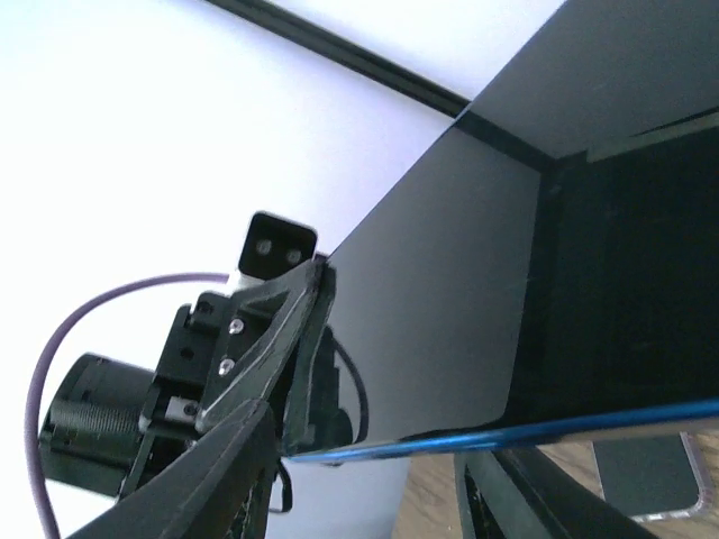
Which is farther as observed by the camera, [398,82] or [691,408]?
[398,82]

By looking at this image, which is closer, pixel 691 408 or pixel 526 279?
pixel 691 408

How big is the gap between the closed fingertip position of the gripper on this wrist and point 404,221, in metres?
0.055

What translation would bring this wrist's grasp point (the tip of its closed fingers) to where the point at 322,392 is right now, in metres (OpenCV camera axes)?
(-0.012, 0.003, 0.037)

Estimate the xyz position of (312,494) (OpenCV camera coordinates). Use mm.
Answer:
(-65, 331, 640)

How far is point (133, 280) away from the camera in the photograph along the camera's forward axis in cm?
60.0

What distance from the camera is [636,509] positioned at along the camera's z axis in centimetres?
29.1

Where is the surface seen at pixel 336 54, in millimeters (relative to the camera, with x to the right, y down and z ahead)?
(-34, -350, 709)

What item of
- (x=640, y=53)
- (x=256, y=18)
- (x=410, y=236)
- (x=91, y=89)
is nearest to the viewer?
(x=640, y=53)

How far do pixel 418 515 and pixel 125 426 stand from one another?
1.438ft

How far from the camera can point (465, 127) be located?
107mm

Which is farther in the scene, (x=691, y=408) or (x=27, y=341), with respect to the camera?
(x=27, y=341)

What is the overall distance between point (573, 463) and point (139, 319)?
0.539 metres

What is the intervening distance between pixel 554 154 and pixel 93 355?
0.269 meters

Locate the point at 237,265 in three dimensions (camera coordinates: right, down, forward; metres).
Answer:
(-0.068, -0.002, 0.250)

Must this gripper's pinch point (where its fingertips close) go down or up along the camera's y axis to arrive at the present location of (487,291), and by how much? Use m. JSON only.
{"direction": "up", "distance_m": 0.031}

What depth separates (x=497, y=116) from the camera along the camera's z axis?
0.315 ft

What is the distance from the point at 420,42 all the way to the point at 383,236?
0.645 meters

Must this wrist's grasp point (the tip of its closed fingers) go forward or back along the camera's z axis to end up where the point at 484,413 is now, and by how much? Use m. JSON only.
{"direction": "back", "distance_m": 0.029}

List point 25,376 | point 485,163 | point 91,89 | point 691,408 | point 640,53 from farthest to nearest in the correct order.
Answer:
point 91,89 → point 25,376 → point 485,163 → point 640,53 → point 691,408

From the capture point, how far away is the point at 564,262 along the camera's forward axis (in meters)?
0.063

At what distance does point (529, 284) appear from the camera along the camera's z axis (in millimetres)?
68

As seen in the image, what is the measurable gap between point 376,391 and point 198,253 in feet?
1.911

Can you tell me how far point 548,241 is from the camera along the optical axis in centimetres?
6.8

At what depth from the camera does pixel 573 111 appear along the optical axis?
0.074m

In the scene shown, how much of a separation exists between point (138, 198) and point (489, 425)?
65.4 cm

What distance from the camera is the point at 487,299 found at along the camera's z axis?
0.076m
